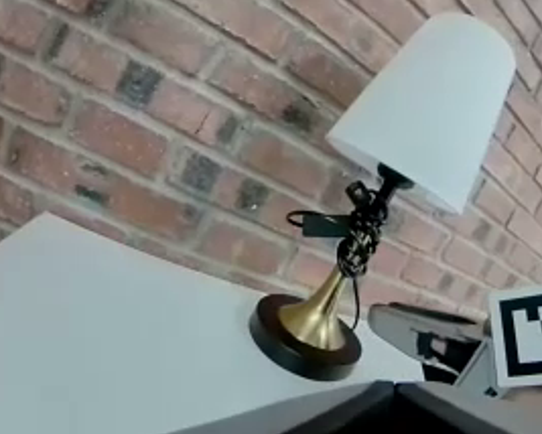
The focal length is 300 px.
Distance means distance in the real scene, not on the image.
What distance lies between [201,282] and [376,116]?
0.904ft

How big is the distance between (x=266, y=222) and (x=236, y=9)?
24.9 centimetres

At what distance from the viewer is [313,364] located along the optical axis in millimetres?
291

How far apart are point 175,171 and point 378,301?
13.73 inches

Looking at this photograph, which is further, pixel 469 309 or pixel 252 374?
pixel 469 309

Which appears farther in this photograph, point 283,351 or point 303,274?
point 303,274

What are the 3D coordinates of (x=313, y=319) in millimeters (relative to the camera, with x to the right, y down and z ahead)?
(41, 108, 317)

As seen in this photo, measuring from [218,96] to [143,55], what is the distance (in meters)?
0.09

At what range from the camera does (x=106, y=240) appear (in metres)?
0.37

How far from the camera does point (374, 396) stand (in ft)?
0.28

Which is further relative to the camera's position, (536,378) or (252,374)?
(252,374)

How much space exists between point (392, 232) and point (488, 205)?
202 millimetres

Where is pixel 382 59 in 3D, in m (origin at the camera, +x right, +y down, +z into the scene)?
(0.129, -0.206, 0.355)

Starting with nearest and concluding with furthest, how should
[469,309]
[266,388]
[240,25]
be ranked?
1. [266,388]
2. [240,25]
3. [469,309]

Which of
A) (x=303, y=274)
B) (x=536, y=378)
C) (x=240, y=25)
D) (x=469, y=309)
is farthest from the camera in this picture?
(x=469, y=309)

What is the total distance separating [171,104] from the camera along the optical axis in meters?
0.34

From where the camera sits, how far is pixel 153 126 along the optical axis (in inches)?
13.75

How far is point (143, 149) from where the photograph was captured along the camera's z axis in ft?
1.16

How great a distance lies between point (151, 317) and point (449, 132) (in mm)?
313

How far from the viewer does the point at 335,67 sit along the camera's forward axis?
1.158 feet

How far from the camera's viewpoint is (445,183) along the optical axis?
0.742 ft

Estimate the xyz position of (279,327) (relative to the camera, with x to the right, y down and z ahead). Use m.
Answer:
(0.004, 0.113, 0.313)

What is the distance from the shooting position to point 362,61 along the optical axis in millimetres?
353
